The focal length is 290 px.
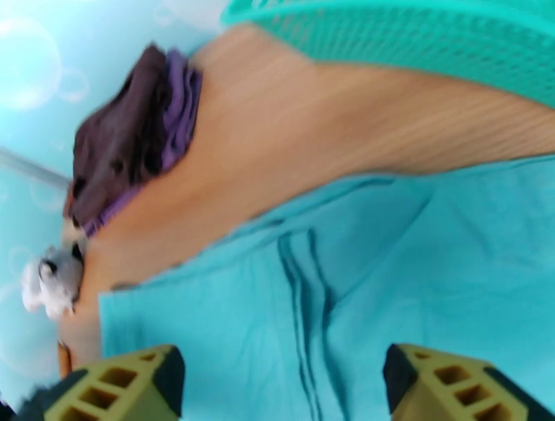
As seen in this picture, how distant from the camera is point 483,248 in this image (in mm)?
143

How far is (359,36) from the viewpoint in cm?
18.4

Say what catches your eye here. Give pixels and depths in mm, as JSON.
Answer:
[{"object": "trousers", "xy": [388, 278], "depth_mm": 172}]

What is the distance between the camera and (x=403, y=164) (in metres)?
0.198

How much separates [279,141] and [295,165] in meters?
0.034

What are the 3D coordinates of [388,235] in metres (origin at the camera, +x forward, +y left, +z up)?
(0.177, -0.065, -0.011)

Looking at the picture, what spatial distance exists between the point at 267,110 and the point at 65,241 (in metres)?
0.664

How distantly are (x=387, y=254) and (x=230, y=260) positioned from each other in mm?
134

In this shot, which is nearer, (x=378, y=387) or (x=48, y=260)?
(x=378, y=387)

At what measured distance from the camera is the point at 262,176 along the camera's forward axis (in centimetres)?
26.7

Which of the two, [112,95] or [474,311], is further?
[112,95]

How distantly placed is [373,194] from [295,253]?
6.8 centimetres

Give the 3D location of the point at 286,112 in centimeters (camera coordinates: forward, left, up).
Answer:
(27.4, -0.1, 10.3)

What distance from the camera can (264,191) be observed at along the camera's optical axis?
10.27 inches

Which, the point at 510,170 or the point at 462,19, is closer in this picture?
the point at 462,19

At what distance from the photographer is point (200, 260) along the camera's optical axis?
0.902ft

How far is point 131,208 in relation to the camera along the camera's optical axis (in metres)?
0.395

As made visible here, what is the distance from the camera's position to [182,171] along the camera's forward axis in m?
0.342
